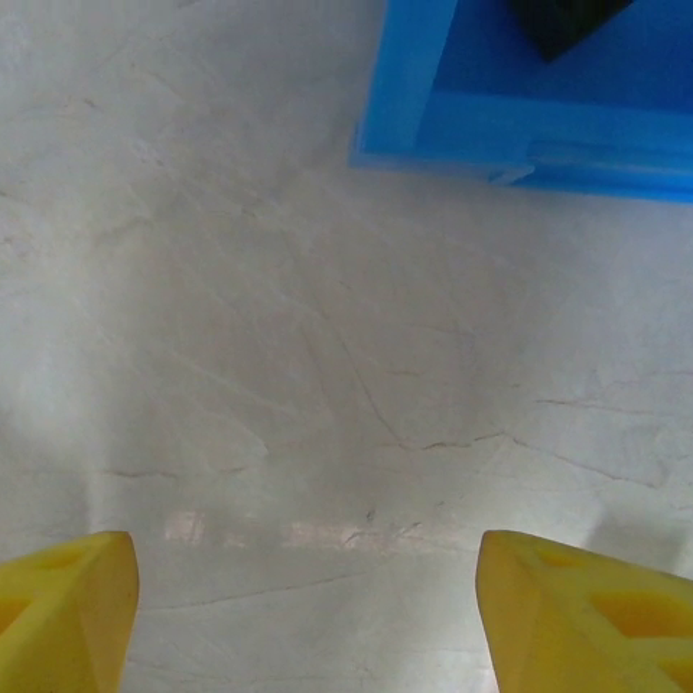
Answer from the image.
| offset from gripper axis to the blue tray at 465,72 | right 50 mm / up 73 mm |
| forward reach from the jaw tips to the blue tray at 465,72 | 124 mm |
